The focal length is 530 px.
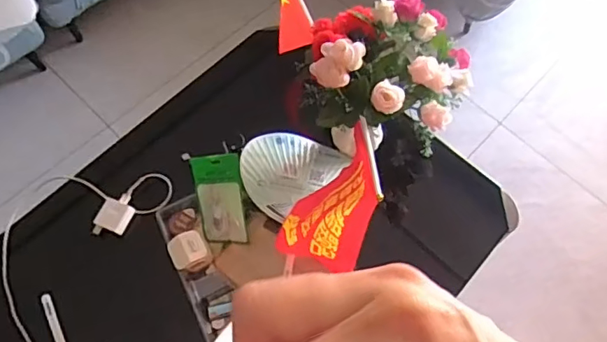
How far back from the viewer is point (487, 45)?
1.675 meters

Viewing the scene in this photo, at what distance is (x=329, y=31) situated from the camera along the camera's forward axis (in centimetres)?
79.9

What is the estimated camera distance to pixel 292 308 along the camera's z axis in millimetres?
173

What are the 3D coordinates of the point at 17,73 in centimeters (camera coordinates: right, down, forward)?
(-77.5, -26.8, 153.4)

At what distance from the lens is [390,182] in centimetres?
128.0

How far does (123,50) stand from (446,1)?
0.974 m

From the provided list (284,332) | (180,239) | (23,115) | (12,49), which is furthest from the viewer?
(23,115)

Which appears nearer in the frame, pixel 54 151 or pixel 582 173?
pixel 54 151

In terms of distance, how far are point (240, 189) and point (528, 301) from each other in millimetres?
843

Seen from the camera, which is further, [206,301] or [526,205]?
[526,205]

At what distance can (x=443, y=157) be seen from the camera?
3.842 feet

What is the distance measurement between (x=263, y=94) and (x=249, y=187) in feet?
3.697

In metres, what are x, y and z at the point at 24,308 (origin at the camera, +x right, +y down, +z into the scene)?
(-0.462, 0.227, 0.959)

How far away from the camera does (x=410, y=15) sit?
2.633 feet

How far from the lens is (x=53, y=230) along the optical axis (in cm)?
99.7

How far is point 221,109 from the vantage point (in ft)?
6.752

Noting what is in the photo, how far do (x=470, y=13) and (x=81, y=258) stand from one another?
1.210 metres

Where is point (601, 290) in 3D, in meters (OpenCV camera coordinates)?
(0.775, 0.312, 1.333)

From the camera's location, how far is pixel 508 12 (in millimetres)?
1571

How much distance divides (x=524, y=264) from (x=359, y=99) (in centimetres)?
76.6

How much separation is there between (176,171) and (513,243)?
87.3 centimetres

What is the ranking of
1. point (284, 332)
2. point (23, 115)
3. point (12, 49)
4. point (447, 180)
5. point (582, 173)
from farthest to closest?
point (582, 173)
point (23, 115)
point (12, 49)
point (447, 180)
point (284, 332)

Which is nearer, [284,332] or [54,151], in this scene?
[284,332]
